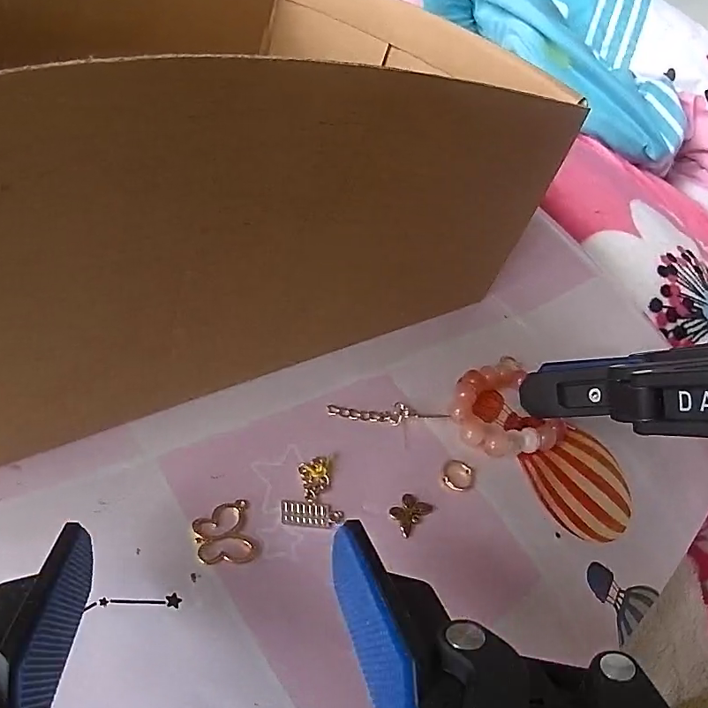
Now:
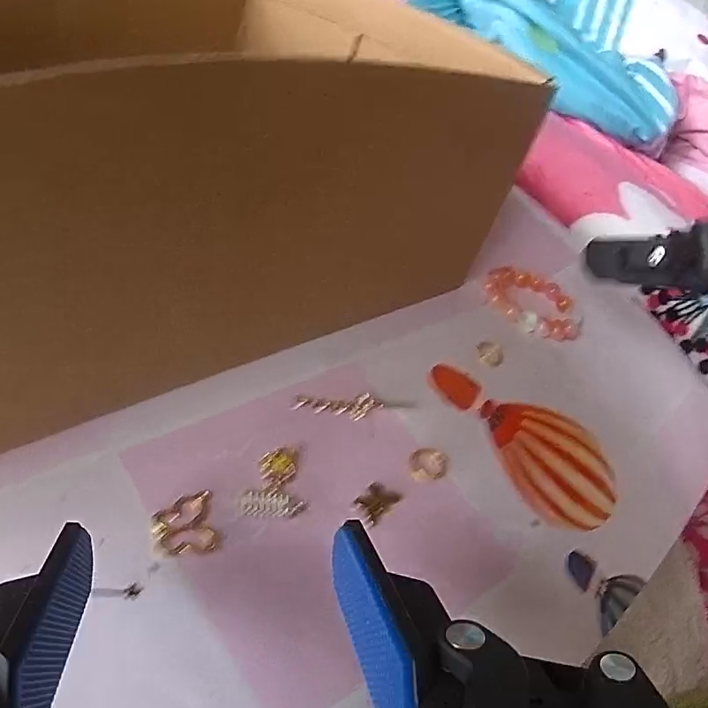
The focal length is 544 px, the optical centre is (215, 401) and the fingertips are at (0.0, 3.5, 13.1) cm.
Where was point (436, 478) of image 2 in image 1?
[466, 489]
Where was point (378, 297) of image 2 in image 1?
[408, 306]
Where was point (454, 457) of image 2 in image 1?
[482, 469]
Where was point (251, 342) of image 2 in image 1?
[286, 348]
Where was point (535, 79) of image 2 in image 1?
[570, 98]
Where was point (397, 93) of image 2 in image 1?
[430, 104]
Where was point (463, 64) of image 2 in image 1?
[498, 78]
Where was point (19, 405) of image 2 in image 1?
[58, 406]
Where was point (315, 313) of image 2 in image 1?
[351, 322]
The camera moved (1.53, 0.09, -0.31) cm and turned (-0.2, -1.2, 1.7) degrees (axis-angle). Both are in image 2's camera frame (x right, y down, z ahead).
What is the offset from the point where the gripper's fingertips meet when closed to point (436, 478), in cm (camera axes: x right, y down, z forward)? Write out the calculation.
In image 1: (466, 489)
Lens distortion: too large to triangulate
Depth by eye ≈ 17.0 cm
Right of the camera ≈ 7.4 cm
Down from the camera ≈ 2.6 cm
From the fingertips = (right, down, depth) − fingertips = (7.4, 2.6, 17.0) − (0.0, 3.5, 13.1) = (7.4, -0.9, 3.9) cm
Between the fingers? no
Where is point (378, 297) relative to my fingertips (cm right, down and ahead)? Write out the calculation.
In image 1: (408, 306)
Lens distortion: too large to triangulate
Depth by eye ≈ 20.1 cm
Right of the camera ≈ 6.3 cm
Down from the camera ≈ -4.1 cm
From the fingertips = (right, down, depth) − fingertips = (6.3, -4.1, 20.1) − (0.0, 3.5, 13.1) = (6.3, -7.6, 7.0) cm
Between the fingers? no
